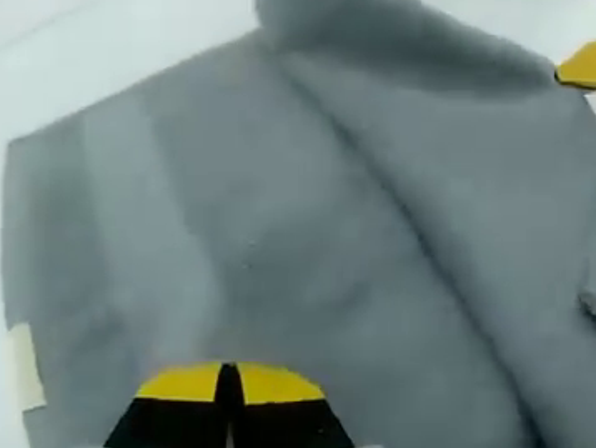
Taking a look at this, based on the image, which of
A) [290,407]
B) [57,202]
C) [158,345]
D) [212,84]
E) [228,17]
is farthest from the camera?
[228,17]

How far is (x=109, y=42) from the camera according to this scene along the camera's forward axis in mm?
251

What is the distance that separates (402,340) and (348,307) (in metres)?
0.026

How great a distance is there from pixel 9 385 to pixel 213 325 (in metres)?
0.103

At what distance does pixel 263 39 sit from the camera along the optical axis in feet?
0.797

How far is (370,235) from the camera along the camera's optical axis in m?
0.157

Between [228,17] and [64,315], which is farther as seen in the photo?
[228,17]

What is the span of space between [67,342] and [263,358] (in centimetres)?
8.6

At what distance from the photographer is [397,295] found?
5.60 inches

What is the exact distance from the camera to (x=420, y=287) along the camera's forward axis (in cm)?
14.5

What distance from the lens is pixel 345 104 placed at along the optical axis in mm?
191

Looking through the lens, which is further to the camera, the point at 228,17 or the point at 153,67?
the point at 228,17

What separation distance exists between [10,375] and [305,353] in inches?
5.25

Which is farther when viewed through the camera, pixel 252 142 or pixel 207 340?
pixel 252 142

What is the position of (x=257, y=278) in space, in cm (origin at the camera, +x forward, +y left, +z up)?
(14.4, 1.6, -2.3)

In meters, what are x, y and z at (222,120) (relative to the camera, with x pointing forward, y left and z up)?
(0.193, 0.042, 0.059)

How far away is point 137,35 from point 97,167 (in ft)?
0.517

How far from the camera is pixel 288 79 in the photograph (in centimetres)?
21.4

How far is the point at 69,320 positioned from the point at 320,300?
0.361 ft

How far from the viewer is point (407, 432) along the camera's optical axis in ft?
0.370

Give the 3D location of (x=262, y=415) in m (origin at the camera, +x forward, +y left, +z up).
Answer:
(0.079, 0.007, -0.048)

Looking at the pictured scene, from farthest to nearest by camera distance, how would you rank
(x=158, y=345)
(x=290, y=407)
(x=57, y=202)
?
(x=57, y=202) > (x=158, y=345) > (x=290, y=407)

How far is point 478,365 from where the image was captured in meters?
0.127
